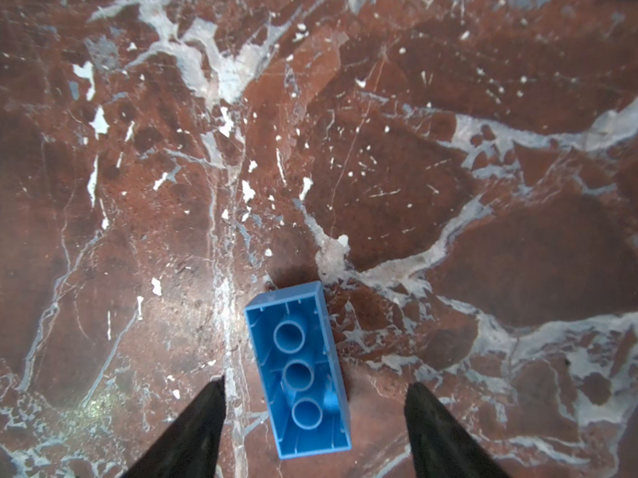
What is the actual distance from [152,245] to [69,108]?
0.250ft

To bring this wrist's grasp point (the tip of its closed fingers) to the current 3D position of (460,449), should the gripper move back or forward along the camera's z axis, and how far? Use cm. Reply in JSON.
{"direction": "back", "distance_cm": 3.1}

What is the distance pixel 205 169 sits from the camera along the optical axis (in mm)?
130

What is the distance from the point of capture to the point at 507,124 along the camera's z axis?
0.12 m

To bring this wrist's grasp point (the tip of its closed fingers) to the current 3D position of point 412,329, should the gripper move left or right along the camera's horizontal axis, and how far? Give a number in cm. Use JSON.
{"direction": "right", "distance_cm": 4.8}

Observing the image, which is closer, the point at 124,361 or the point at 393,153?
the point at 393,153

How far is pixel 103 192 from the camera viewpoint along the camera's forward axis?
0.442 ft

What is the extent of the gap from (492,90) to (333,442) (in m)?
0.15

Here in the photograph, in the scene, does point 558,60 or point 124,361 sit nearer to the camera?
point 558,60

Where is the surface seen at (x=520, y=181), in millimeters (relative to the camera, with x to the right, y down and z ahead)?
(87, -23, 120)

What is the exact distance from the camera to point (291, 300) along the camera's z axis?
11.2cm

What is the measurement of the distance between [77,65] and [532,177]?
21.8cm

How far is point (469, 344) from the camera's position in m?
0.13

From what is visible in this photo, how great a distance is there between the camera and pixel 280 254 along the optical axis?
0.428 ft

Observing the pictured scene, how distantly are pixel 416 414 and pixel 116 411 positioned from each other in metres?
0.16

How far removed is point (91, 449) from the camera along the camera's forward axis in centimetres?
15.0

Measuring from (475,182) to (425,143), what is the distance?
2.7cm

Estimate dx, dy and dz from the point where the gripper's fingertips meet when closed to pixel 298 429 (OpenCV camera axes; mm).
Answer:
(-5, 27, 24)

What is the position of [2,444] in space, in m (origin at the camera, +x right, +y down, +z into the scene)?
(-0.192, 0.117, 0.155)

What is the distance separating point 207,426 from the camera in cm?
7.7

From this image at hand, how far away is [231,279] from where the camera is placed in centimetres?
13.4

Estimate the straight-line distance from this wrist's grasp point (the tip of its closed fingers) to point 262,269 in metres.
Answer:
0.06

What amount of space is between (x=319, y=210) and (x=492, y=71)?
3.60 inches

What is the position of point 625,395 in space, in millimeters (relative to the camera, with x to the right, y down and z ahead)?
(137, 65, 124)
